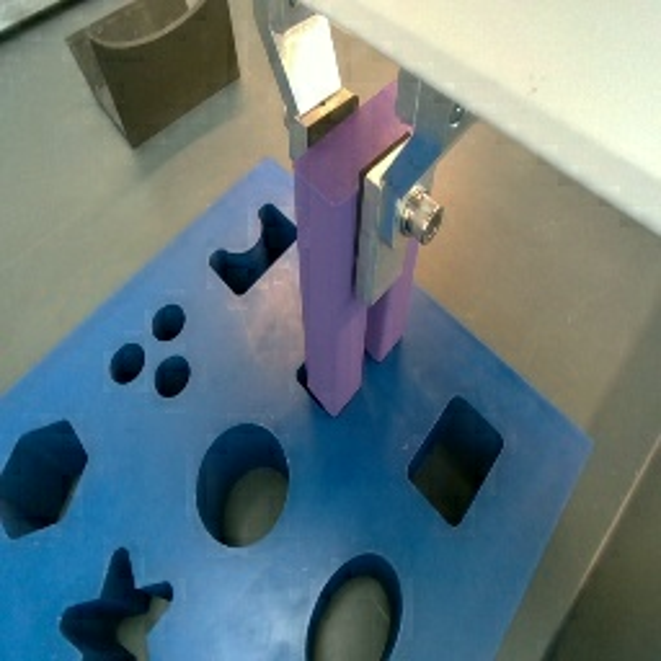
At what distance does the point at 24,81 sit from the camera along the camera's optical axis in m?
0.412

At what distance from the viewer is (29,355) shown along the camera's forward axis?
0.277 metres

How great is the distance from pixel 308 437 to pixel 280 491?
51mm

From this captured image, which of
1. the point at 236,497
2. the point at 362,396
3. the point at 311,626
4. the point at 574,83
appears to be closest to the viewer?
the point at 574,83

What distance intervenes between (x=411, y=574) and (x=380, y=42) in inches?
5.92

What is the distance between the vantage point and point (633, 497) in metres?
0.224

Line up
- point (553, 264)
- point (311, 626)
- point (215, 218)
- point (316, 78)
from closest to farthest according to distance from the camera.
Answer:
point (316, 78), point (311, 626), point (215, 218), point (553, 264)

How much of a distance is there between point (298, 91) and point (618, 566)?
228 mm

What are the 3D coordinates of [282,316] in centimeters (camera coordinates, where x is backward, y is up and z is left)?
(-22.2, 0.7, 2.2)

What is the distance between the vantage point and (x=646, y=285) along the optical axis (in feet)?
0.928

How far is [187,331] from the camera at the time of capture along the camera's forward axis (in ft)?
0.721

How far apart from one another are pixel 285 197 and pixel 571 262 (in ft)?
0.692

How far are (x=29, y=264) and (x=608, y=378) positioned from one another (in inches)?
16.43

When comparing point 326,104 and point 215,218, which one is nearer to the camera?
point 326,104

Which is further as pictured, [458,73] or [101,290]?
[101,290]

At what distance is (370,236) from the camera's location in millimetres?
124

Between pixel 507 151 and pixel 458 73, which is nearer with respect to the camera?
pixel 458 73

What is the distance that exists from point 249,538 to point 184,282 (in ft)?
0.374

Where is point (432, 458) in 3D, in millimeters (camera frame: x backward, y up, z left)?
(-236, -55, -64)

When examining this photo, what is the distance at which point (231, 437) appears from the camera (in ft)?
0.663

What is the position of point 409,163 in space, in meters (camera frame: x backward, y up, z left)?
(-0.105, 0.033, -0.023)

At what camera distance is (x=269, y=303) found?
22.6 cm

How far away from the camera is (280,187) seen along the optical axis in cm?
26.4
